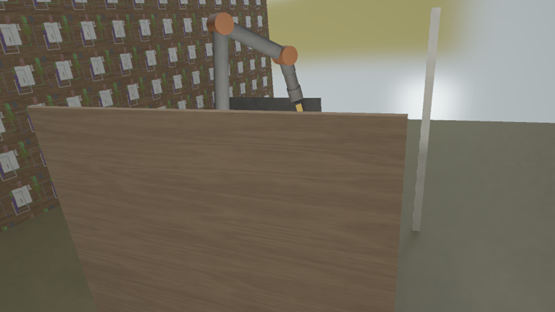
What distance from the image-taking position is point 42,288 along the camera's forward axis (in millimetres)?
2298

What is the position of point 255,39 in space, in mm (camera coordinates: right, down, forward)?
(-78, -415, 1192)

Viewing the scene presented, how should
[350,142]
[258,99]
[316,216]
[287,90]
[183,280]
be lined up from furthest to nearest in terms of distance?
[258,99]
[287,90]
[183,280]
[316,216]
[350,142]

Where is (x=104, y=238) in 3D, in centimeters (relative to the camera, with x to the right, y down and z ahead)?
(-52.5, 25.2, 102.2)

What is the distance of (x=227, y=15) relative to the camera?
112.4cm

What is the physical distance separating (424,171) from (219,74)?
5.877 feet

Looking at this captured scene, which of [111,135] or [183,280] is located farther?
[183,280]

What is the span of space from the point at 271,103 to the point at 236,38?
0.50 metres

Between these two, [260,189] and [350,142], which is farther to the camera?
[260,189]

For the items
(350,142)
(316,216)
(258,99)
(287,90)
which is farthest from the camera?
(258,99)

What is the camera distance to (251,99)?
5.488ft

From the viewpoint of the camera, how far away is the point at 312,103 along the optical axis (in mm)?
1558

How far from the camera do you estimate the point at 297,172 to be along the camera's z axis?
2.271 ft

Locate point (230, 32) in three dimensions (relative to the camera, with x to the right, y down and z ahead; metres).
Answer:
(-0.162, -0.422, 1.145)

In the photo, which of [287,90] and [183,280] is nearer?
[183,280]

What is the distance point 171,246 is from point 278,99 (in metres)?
0.92

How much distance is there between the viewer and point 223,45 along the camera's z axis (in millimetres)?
1156

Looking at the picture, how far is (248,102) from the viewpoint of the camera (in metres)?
1.69

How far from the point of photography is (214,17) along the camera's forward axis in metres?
1.12

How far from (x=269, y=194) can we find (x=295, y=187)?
66mm

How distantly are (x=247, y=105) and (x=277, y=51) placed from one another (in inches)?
19.63

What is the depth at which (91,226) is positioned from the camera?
102.3 cm

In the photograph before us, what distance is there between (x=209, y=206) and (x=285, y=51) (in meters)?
0.68
